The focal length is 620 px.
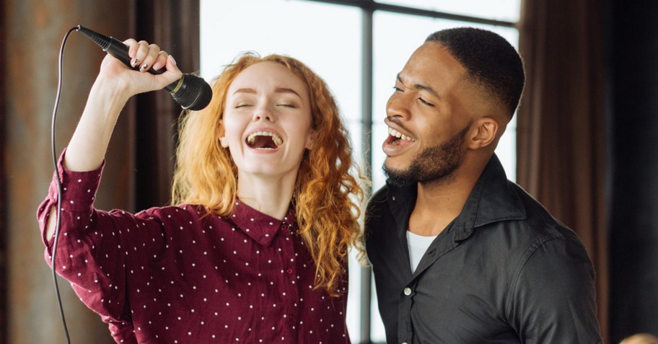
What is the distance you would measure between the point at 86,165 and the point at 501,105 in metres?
1.24

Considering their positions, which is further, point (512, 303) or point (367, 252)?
point (367, 252)

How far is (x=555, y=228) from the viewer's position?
1696 millimetres

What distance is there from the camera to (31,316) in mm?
2465

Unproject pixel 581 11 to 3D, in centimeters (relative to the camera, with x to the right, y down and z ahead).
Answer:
(177, -112, 436)

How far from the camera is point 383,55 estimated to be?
390cm

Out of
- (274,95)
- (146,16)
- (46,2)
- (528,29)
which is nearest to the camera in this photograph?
(274,95)

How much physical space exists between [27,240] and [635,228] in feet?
12.7

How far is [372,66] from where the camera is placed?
3812mm

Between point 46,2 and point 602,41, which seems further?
point 602,41

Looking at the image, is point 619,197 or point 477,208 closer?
point 477,208

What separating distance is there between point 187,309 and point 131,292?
15 cm

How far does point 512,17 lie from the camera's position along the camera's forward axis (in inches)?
170

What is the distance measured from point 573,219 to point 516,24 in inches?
55.7

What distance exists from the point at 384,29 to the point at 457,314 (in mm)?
2535

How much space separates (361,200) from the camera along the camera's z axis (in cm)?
206

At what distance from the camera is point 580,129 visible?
4.36 metres

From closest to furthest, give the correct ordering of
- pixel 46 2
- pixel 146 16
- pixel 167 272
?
pixel 167 272, pixel 46 2, pixel 146 16

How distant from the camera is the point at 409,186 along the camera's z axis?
2.02 metres

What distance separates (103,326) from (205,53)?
1.52 metres

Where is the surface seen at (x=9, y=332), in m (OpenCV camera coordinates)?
(-1.28, 0.64, 2.50)

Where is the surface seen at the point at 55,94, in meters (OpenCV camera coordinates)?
(-1.08, -0.31, 2.47)

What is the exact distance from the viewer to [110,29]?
250 cm
